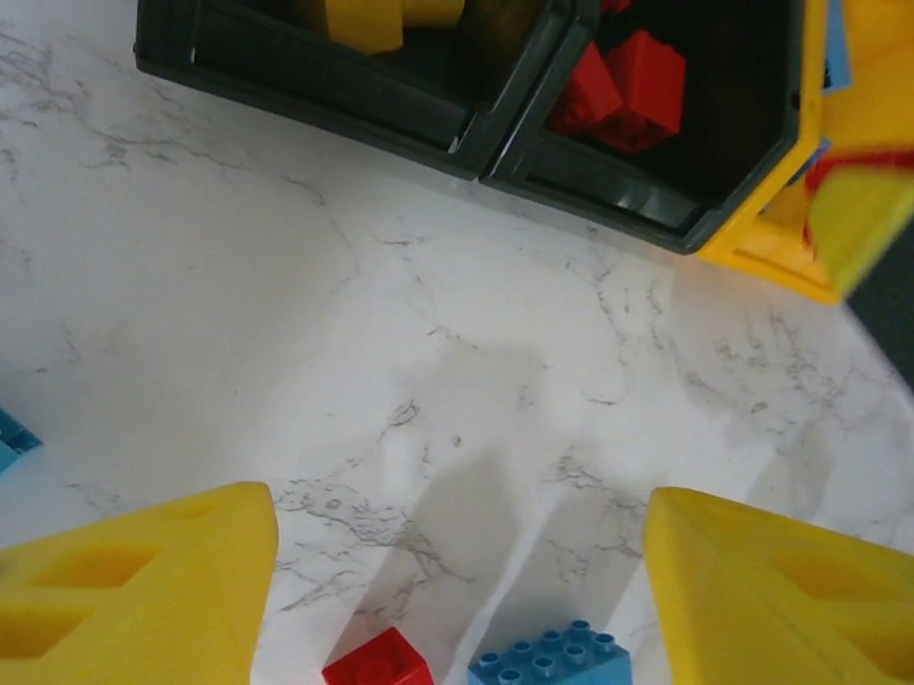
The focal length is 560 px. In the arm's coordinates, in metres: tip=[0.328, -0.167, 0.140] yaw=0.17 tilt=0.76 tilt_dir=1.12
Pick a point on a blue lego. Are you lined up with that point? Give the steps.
Blue lego: pixel (579, 655)
Spot straight below the gripper: (293, 442)
Offset right in the picture ≈ 0.112 m
Offset up in the picture ≈ -0.090 m
Picture right, in the arm's axes = (cos(yaw), sin(yaw)) = (cos(0.17), sin(0.17)) = (0.986, 0.169)
Picture up, in the arm's axes = (-sin(yaw), cos(yaw)) = (-0.169, 0.986)
Move = offset right × picture right + offset up × picture up = 0.112 × (0.986, 0.169) + (-0.090) × (-0.169, 0.986) = (0.126, -0.070) m
Goal = tip + move = (0.328, -0.167) + (0.126, -0.070) = (0.454, -0.237) m
Distance to move = √(0.126² + (-0.070)²) = 0.144 m
Lined up (within 0.02 m)? 0.144 ≥ 0.02, so no
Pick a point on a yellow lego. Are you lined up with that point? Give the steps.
Yellow lego: pixel (363, 24)
Spot straight below the gripper: (293, 442)
Offset right in the picture ≈ 0.014 m
Offset up in the picture ≈ 0.153 m
Picture right, in the arm's axes = (cos(yaw), sin(yaw)) = (cos(0.17), sin(0.17)) = (0.986, 0.169)
Picture up, in the arm's axes = (-sin(yaw), cos(yaw)) = (-0.169, 0.986)
Move = offset right × picture right + offset up × picture up = 0.014 × (0.986, 0.169) + 0.153 × (-0.169, 0.986) = (-0.012, 0.153) m
Goal = tip + move = (0.328, -0.167) + (-0.012, 0.153) = (0.316, -0.014) m
Distance to move = √((-0.012)² + 0.153²) = 0.153 m
Lined up (within 0.02 m)? 0.153 ≥ 0.02, so no
